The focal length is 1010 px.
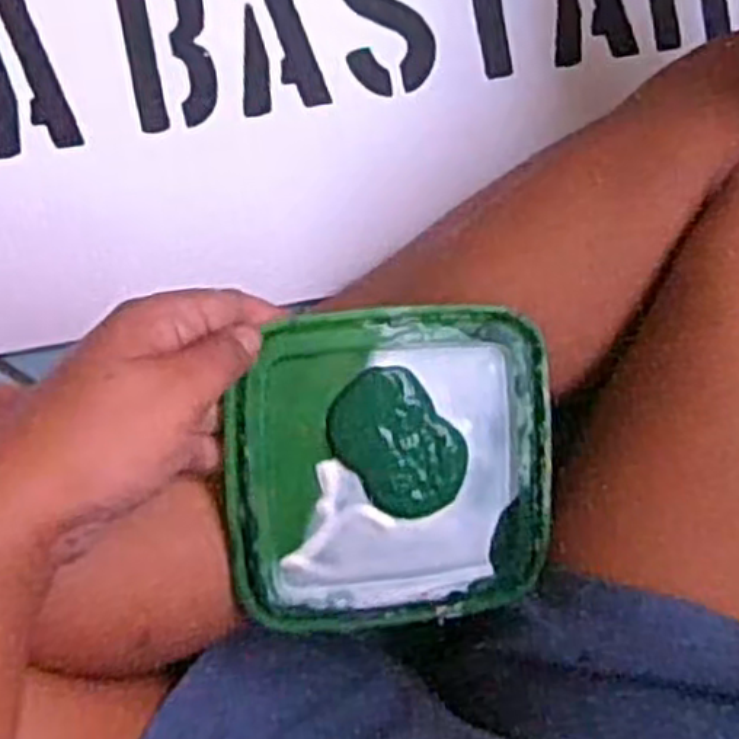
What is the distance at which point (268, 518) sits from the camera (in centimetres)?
41.1

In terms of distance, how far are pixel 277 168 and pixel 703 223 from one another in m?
0.213

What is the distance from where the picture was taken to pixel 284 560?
16.36 inches

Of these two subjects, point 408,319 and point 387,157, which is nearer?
point 408,319

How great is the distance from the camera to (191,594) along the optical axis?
16.06 inches

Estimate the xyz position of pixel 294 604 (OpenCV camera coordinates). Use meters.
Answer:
(-0.030, 0.095, 0.418)

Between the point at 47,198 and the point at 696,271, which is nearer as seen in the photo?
the point at 696,271

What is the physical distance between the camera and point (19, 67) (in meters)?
0.488

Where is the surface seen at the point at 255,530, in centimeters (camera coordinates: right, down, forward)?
(-4.5, 6.4, 41.1)

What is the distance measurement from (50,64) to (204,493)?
231mm

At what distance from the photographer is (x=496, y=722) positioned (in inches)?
16.18

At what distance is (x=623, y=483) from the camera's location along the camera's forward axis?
41.4 centimetres

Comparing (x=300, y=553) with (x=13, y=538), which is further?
(x=300, y=553)

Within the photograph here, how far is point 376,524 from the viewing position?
418 mm

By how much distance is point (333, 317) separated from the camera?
1.302ft

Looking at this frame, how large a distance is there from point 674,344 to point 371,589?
0.160 m

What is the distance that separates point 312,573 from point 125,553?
0.248 ft

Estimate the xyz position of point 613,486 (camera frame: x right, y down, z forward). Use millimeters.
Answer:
(101, 48, 415)

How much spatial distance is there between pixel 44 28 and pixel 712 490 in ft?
1.226

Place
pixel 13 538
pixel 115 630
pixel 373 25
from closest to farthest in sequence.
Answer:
1. pixel 13 538
2. pixel 115 630
3. pixel 373 25

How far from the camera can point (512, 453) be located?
0.415 metres

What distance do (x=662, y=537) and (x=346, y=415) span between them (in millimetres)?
137

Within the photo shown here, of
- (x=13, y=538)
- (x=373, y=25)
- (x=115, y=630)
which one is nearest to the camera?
(x=13, y=538)
